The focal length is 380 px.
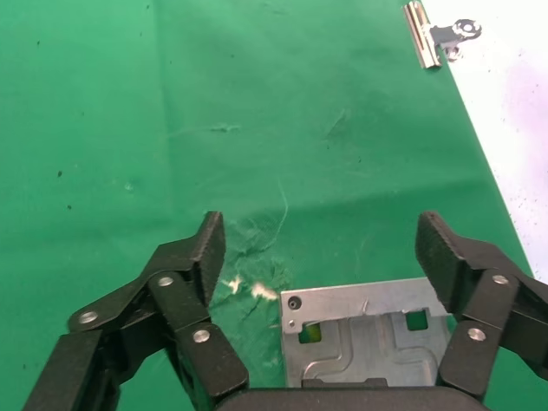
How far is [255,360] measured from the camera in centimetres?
22.5

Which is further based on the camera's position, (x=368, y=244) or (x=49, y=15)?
(x=49, y=15)

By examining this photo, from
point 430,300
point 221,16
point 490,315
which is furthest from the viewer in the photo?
point 221,16

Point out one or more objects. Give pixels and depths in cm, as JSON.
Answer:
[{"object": "stamped metal plate", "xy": [361, 335], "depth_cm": 21.6}]

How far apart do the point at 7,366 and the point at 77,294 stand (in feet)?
0.168

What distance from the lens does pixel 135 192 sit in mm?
263

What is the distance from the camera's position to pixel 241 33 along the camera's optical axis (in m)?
0.318

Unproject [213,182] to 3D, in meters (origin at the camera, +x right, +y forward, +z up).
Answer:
(-0.041, 0.264, 0.016)

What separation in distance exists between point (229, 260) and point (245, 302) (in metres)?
0.028

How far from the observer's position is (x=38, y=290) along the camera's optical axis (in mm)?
239

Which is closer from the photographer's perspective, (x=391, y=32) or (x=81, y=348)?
(x=81, y=348)

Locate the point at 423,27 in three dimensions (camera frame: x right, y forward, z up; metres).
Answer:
(0.128, 0.315, 0.153)

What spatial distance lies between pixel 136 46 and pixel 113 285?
0.189 m

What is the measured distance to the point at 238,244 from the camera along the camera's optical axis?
0.248 metres

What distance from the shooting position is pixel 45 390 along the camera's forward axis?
7.6 centimetres

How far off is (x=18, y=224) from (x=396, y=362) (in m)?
0.251

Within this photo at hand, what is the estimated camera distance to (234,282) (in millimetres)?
241

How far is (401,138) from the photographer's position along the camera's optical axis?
11.02 inches
